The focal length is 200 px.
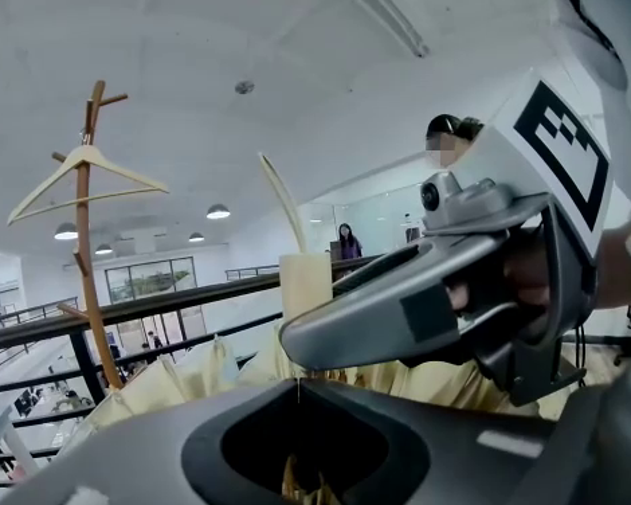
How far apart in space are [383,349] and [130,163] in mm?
4419

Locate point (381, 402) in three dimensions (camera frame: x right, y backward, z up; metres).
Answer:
(0.028, -0.067, -0.059)

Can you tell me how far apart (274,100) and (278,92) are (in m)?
0.15

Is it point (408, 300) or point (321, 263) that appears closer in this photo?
point (408, 300)

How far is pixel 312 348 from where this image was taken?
0.07m

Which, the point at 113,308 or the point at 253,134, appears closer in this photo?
the point at 113,308

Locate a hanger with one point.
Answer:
(86,172)

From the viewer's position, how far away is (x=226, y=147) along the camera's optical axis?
123.18 inches

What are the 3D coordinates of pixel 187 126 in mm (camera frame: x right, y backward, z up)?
(-1864, -2544, 1952)

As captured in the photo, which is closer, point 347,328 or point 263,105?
point 347,328

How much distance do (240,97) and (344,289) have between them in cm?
327.4

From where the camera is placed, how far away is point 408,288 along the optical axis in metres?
0.06

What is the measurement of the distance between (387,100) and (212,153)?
2828 millimetres

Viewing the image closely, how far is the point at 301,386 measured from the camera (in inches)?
3.47

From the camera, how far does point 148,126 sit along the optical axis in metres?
2.25

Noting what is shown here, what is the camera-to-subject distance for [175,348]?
0.67 m

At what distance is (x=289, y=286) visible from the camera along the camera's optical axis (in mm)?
98

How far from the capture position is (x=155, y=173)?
10.086 ft
